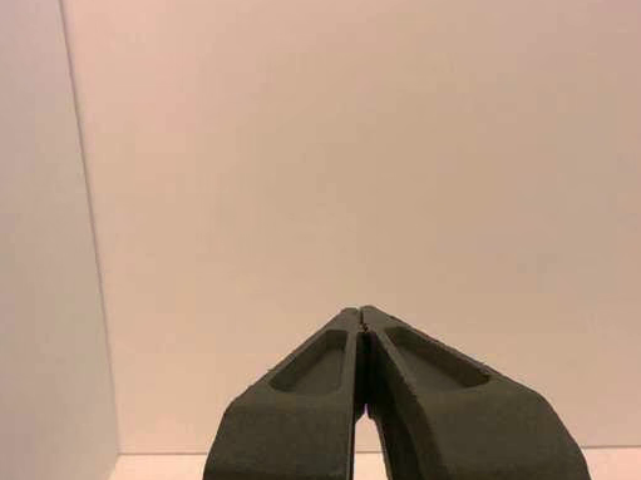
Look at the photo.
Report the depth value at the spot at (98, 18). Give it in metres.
about 0.544 meters
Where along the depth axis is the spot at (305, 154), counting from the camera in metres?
about 0.577 meters
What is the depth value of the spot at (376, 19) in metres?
about 0.534 meters
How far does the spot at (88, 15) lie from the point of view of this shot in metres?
about 0.544 meters
